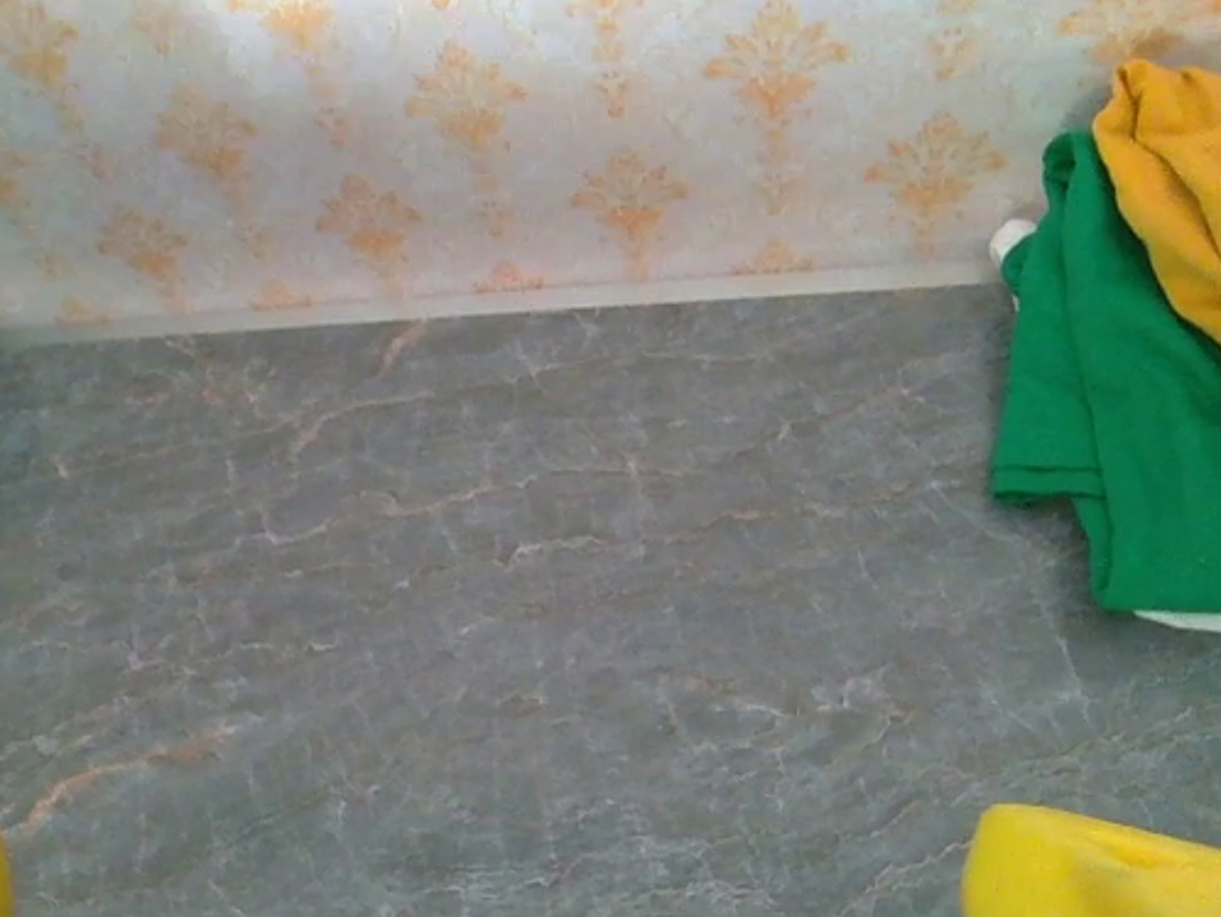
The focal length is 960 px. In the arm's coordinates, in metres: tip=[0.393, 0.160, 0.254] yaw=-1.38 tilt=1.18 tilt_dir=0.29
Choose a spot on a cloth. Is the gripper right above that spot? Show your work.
Cloth: pixel (1111, 425)
Spot straight below the gripper: below the picture
Offset right in the picture ≈ 0.187 m
Offset up in the picture ≈ 0.206 m
Picture right, in the arm's axes = (cos(yaw), sin(yaw)) = (cos(-1.38), sin(-1.38)) = (0.190, -0.982)
Picture up, in the arm's axes = (-sin(yaw), cos(yaw)) = (0.982, 0.190)
Move = offset right * picture right + offset up * picture up = 0.187 * (0.190, -0.982) + 0.206 * (0.982, 0.190) = (0.238, -0.144) m
New position = tip + move = (0.393, 0.160) + (0.238, -0.144) = (0.631, 0.016) m
Distance to move = sqrt(0.238^2 + (-0.144)^2) = 0.278 m
Lined up (within 0.02 m)? 0.278 >= 0.02, so no
